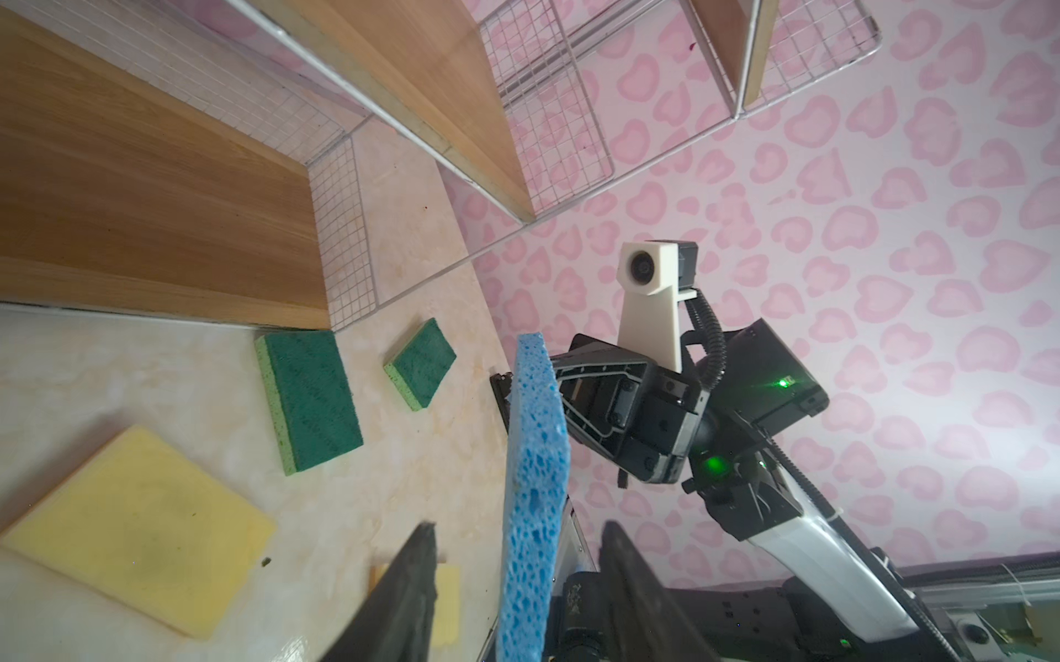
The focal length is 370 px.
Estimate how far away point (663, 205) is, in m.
0.68
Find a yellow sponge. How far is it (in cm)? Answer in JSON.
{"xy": [141, 527], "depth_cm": 21.7}
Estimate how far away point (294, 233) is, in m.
0.39
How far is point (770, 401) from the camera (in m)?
0.27
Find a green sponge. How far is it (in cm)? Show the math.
Position in the image: (303, 373)
Edges: (292, 332), (325, 461)
Apparent size = √((325 − 292)² + (461 − 332)²) = 133 px
Actual size ≈ 11.4 cm
Depth = focal length × actual size / apparent size = 370 × 11.4 / 133 = 31.7 cm
